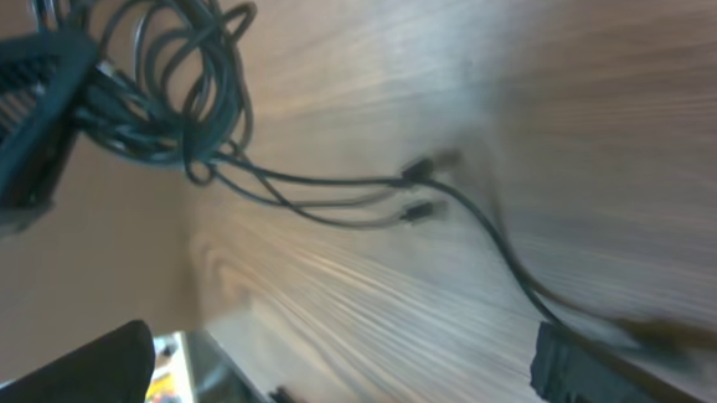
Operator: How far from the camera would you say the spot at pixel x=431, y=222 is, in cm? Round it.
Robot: 25 cm
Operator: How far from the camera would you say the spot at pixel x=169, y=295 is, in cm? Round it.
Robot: 83 cm
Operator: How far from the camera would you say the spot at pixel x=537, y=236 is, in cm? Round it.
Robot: 20 cm
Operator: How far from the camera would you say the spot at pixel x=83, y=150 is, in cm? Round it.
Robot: 71 cm
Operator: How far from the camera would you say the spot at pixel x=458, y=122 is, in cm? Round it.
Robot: 22 cm
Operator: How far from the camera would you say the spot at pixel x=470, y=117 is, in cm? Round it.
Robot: 22 cm
